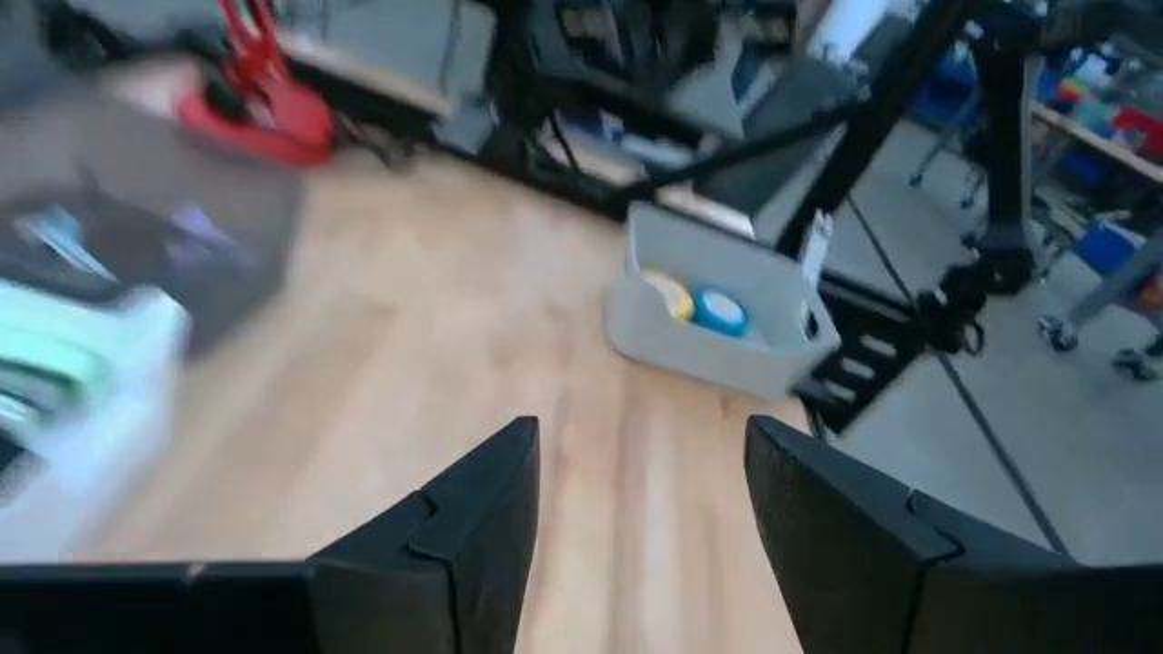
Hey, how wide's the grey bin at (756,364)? 20.3 cm
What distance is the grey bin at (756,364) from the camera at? 51.0 cm
